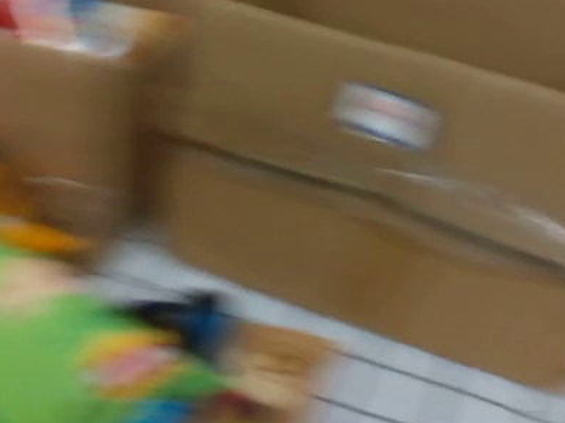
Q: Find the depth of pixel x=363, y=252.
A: Pixel x=363, y=252 has a depth from the camera of 514 mm.
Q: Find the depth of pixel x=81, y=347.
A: Pixel x=81, y=347 has a depth from the camera of 331 mm.
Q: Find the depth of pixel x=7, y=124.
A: Pixel x=7, y=124 has a depth from the camera of 479 mm.
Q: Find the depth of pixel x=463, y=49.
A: Pixel x=463, y=49 has a depth from the camera of 616 mm.
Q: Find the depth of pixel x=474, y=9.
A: Pixel x=474, y=9 has a depth from the camera of 599 mm.
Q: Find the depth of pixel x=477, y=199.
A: Pixel x=477, y=199 has a depth from the camera of 464 mm.
